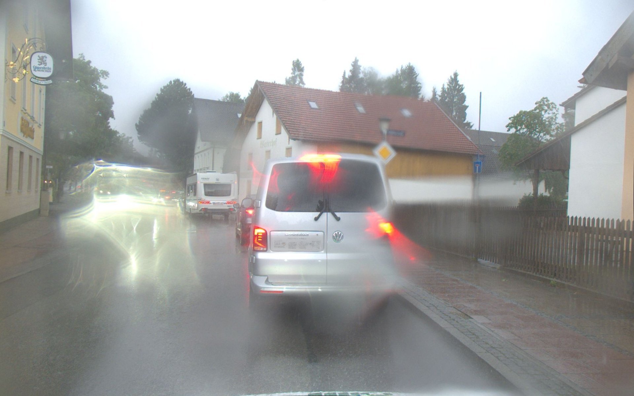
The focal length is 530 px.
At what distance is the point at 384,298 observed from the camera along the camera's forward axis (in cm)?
628

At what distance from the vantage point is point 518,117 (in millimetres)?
30670

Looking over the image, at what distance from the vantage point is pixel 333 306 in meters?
6.24

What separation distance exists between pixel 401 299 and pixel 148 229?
33.1 meters

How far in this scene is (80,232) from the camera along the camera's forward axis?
18640 mm

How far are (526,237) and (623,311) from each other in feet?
10.2

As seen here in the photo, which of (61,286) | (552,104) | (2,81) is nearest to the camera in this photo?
(61,286)

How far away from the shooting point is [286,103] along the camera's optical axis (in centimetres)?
3797

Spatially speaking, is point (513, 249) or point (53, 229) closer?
point (513, 249)

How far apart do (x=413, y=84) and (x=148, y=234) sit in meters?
24.6

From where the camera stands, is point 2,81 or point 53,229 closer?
point 2,81

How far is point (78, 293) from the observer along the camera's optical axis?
8.04 metres

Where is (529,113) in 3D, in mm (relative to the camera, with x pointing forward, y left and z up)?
(30565, -11894, 4452)

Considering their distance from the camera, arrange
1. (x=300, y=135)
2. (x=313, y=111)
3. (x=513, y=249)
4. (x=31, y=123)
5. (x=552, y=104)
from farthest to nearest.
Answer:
(x=313, y=111) > (x=300, y=135) > (x=552, y=104) > (x=31, y=123) > (x=513, y=249)

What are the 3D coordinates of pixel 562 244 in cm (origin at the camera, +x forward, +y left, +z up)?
(863, -389, -76)

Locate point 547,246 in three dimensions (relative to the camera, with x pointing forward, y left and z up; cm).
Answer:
(913, -386, -84)

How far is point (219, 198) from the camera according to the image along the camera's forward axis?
29.6m

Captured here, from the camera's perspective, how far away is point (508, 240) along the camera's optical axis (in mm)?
10470

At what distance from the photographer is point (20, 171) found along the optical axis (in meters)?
19.3

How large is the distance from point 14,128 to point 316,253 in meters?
14.7

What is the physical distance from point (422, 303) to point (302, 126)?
2955 cm

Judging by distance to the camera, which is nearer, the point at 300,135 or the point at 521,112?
the point at 521,112

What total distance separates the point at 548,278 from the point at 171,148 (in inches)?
2912
